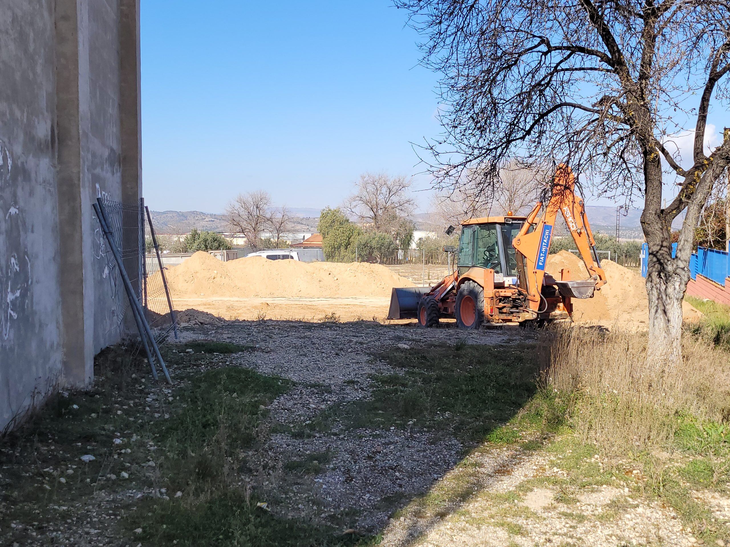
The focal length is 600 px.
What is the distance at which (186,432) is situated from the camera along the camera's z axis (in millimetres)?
5801

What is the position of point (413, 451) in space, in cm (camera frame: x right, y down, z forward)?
(46, 169, 571)

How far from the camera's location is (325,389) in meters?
7.75

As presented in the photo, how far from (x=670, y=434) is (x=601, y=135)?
134 inches

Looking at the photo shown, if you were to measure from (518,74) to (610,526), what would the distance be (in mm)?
6138

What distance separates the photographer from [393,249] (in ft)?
163

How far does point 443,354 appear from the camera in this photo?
9.92 meters

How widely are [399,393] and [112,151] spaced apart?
546cm

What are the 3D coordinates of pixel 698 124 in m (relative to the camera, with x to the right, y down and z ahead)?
(3.99, -1.78, 7.20)

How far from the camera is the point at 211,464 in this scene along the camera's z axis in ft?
16.3

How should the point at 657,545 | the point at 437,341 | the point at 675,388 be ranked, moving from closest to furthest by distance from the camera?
the point at 657,545, the point at 675,388, the point at 437,341

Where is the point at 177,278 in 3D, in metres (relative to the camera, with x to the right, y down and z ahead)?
(-9.34, 0.25, 30.05)

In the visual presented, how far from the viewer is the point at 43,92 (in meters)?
5.93

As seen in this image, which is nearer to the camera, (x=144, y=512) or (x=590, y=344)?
(x=144, y=512)

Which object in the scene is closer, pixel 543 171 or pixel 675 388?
pixel 675 388

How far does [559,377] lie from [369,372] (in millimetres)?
2725

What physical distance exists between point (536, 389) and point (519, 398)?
399 millimetres

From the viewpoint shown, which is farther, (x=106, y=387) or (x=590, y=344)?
(x=590, y=344)

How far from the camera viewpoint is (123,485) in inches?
183

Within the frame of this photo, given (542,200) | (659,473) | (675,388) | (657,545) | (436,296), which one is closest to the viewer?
(657,545)

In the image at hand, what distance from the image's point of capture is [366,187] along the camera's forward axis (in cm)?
6962

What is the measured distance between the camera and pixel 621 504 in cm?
454

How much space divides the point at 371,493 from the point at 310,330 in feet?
25.3
